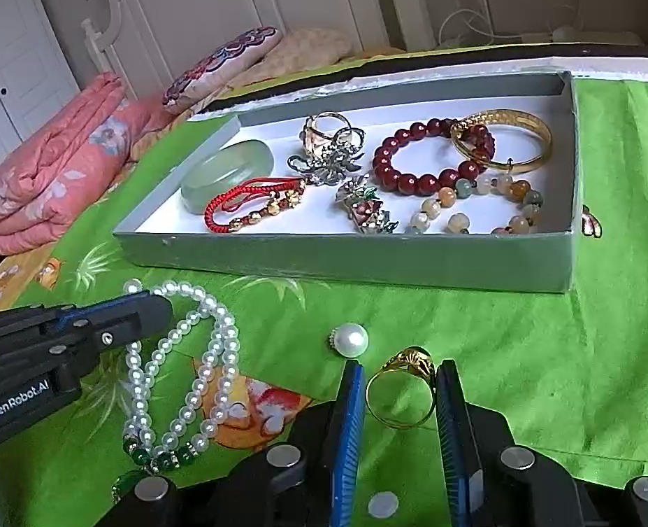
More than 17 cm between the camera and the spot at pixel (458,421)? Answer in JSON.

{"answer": false}

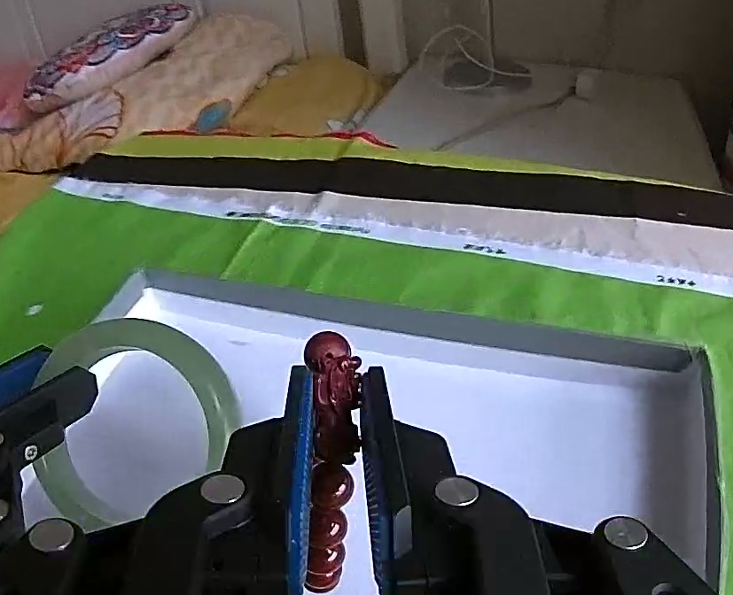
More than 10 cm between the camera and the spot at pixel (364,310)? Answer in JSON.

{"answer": true}

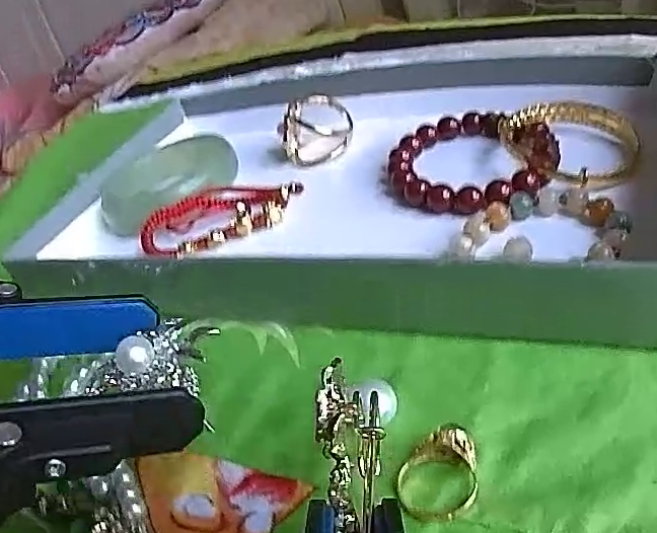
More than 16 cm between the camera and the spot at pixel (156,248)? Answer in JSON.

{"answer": true}

